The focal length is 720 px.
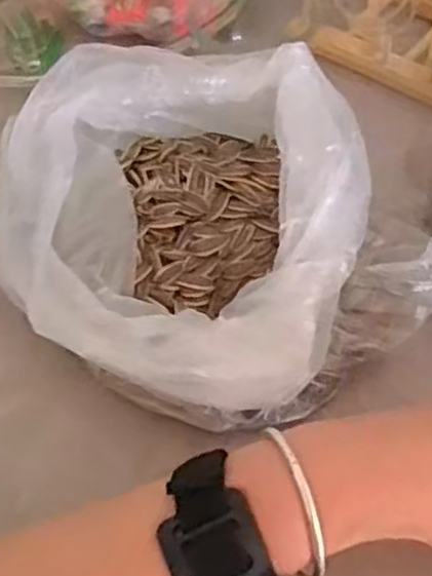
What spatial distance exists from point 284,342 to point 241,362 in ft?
0.075

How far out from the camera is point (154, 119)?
1.390 feet

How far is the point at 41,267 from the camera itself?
1.149ft

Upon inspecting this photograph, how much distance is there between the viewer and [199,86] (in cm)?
40.6

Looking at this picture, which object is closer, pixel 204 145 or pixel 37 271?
pixel 37 271

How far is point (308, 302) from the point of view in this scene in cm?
34.5

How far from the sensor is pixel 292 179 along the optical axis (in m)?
0.376

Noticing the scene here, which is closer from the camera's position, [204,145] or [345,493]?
[345,493]

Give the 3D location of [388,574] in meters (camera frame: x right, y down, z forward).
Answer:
(0.080, 0.131, 0.344)

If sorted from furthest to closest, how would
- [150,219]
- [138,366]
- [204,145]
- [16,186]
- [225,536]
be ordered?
1. [204,145]
2. [150,219]
3. [16,186]
4. [138,366]
5. [225,536]

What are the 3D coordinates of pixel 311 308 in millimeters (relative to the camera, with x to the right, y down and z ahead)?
(46, 9, 345)

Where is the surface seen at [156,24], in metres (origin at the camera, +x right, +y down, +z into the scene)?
(-0.049, -0.216, 0.569)

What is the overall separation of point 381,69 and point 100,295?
0.987ft

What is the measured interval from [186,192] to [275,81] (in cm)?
8.4

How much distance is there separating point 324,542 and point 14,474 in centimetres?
17.5

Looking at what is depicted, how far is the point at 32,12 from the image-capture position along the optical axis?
559mm

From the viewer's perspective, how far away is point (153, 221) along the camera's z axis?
1.361 ft

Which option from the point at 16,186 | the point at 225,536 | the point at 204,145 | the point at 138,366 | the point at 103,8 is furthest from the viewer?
the point at 103,8

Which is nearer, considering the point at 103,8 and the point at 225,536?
the point at 225,536

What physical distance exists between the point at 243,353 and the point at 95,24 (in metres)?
0.357

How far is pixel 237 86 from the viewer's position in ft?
1.336

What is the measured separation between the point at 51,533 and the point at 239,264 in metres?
0.171

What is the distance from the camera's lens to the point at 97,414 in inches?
15.20
